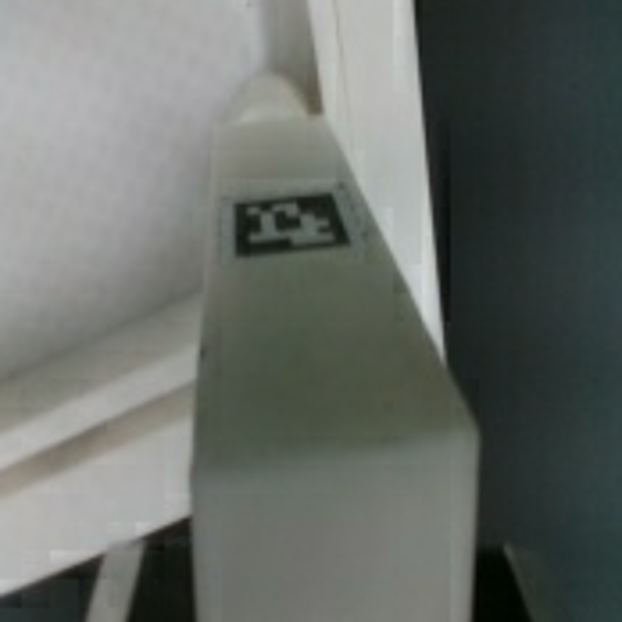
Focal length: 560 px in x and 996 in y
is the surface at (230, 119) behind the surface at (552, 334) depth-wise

no

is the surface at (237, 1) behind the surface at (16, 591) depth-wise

no

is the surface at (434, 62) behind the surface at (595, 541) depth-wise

no

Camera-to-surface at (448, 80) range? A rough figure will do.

The camera is 195mm from the surface at (448, 80).

